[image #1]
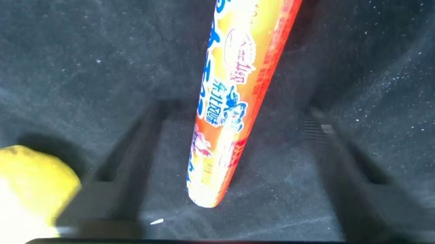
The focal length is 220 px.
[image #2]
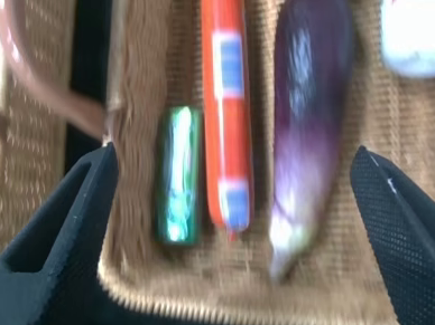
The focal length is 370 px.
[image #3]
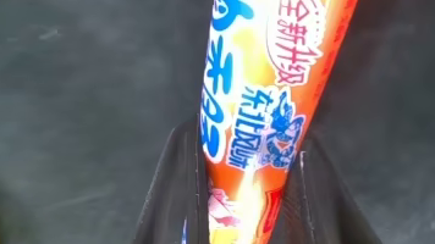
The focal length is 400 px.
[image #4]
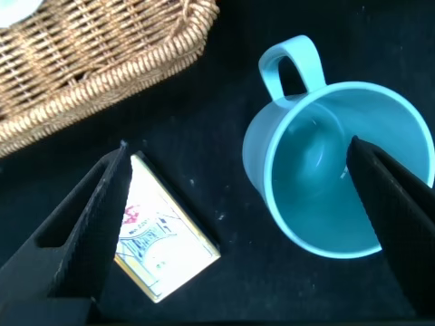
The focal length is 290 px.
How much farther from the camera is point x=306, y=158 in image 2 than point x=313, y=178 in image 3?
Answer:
95 millimeters
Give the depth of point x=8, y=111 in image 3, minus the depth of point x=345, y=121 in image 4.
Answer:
-51 millimeters
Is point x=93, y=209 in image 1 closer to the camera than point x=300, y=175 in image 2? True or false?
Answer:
true
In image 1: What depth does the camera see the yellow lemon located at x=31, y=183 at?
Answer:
around 141 millimeters
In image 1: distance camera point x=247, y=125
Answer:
around 102 millimeters
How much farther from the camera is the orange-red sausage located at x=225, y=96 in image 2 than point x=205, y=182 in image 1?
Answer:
90 millimeters
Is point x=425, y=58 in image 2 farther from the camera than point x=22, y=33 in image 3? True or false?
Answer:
true
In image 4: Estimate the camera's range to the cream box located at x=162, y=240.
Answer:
around 207 millimeters
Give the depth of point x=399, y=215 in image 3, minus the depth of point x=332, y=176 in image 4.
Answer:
-68 millimeters
